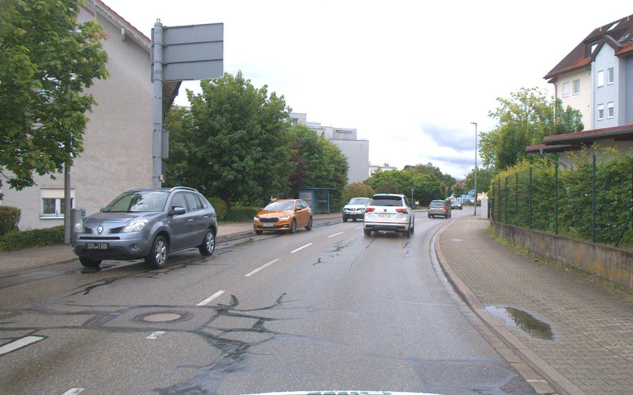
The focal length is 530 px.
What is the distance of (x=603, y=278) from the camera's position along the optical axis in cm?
929

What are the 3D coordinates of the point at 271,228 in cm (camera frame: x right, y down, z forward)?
(-215, 141, 2273)

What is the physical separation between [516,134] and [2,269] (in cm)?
4584

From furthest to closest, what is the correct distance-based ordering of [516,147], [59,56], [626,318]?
[516,147], [59,56], [626,318]

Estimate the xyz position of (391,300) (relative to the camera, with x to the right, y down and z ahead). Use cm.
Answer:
(106, 154, 812)

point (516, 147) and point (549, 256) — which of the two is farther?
point (516, 147)

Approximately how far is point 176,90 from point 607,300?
27.3 m

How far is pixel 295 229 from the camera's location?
23.0 metres

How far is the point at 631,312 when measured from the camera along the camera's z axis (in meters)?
7.03

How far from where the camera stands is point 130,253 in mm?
11005

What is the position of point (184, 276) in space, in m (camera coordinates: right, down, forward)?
(-2.60, 1.48, 10.06)

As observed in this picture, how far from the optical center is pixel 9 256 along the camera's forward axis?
1289 centimetres

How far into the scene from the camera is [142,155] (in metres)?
26.2

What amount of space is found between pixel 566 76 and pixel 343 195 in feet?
81.6

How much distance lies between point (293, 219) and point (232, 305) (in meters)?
15.5

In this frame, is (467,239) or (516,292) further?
(467,239)

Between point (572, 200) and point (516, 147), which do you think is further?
point (516, 147)

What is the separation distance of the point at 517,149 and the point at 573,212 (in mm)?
37823

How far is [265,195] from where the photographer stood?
33.8 metres

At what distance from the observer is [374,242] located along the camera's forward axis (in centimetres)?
1821

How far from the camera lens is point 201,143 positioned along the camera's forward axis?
31958 mm

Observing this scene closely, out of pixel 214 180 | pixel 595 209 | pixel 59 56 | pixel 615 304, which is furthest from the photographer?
pixel 214 180

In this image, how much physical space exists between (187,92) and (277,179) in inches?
345
